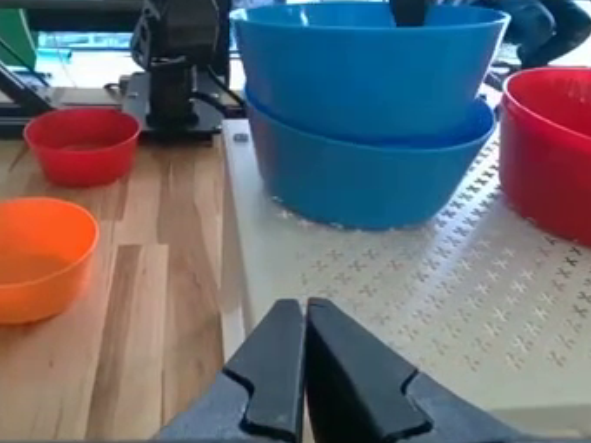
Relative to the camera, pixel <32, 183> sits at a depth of 55.6 centimetres.
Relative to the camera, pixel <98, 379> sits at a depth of 35.7 centimetres.
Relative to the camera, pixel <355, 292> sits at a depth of 21.7 centimetres.
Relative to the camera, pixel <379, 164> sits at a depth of 22.4 centimetres.
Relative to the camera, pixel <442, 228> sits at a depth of 26.3 centimetres.
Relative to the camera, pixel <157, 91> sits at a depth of 65.5 centimetres.
